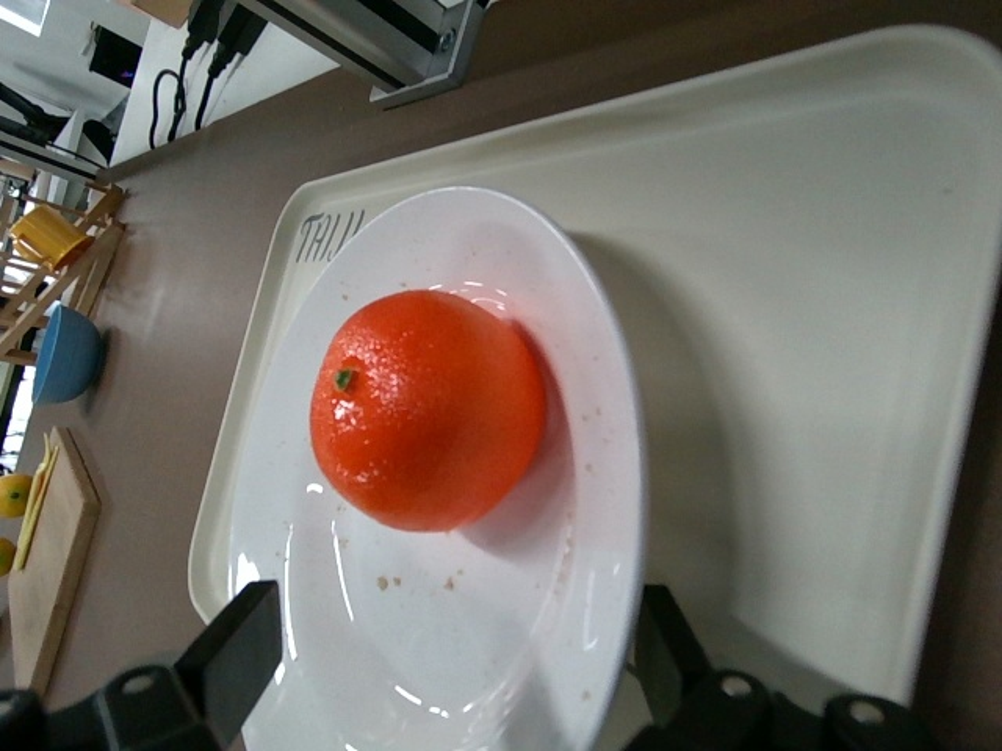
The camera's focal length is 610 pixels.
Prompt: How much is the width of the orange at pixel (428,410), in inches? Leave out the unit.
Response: 2.7

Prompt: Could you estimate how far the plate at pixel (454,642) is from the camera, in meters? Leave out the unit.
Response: 0.202

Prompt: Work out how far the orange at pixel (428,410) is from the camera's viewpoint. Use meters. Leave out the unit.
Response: 0.160

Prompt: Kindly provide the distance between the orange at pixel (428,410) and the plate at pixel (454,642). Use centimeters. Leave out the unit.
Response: 9.1

